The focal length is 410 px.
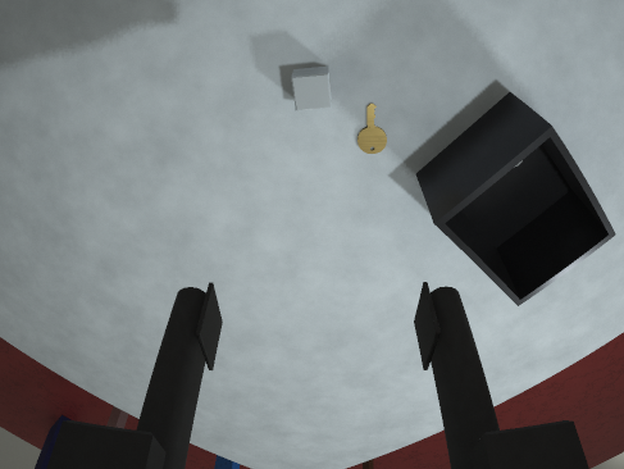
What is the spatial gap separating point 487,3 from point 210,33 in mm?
240

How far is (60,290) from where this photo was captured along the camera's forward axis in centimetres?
51.5

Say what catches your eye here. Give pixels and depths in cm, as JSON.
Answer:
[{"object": "bin", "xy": [519, 204], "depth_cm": 40.5}, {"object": "key", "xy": [372, 133], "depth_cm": 37.0}, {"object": "cube", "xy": [312, 89], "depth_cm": 32.2}]

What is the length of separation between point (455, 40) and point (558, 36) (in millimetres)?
102

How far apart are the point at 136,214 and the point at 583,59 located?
19.47 inches

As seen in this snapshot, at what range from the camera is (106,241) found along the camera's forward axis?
18.11 inches

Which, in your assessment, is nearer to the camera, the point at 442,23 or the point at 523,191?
the point at 442,23

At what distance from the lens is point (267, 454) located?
2.559 ft

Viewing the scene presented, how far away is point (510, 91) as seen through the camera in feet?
1.111

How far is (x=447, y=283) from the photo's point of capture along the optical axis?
0.478 m

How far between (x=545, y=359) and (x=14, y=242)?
815mm

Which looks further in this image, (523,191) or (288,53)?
(523,191)

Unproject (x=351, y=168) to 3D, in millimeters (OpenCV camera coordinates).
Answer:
(39, -64, 396)

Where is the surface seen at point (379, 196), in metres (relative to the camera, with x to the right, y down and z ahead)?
(0.069, -0.039, 0.413)

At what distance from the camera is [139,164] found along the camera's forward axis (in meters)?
0.399

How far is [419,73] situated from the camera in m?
0.337

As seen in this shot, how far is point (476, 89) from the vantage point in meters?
0.341
